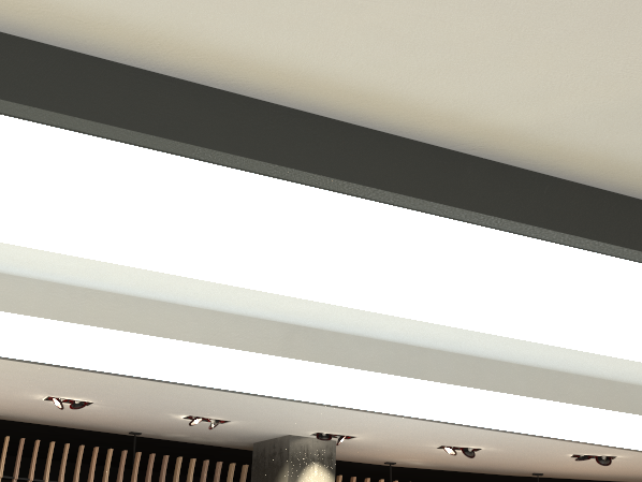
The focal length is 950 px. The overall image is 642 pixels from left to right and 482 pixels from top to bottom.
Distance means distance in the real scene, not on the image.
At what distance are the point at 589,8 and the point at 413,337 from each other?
4076 millimetres

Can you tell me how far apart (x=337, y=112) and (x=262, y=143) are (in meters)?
0.32

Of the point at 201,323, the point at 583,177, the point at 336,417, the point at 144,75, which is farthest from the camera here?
the point at 336,417

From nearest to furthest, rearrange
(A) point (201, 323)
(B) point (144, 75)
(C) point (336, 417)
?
(B) point (144, 75) → (A) point (201, 323) → (C) point (336, 417)

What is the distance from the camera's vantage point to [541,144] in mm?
3704

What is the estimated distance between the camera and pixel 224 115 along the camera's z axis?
3351 mm

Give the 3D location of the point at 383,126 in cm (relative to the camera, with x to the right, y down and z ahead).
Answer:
(24, -43, 361)

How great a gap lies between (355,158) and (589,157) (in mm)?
949

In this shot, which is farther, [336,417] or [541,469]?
[541,469]

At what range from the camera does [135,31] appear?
3022mm

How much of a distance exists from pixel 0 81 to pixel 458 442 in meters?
9.24

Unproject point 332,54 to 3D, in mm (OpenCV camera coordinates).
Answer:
(37, -615, 3118)

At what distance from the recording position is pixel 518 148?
3.75 metres

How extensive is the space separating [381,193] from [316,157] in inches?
12.0

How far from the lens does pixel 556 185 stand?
3.98m

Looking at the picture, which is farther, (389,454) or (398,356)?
(389,454)

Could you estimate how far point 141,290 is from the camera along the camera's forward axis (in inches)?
232

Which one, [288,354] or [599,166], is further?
[288,354]

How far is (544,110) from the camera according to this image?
3438mm

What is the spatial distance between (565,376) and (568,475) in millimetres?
6834

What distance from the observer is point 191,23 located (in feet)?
9.72

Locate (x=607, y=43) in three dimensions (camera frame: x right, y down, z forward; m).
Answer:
(0.89, -0.61, 3.00)

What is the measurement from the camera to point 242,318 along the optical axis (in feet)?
20.8
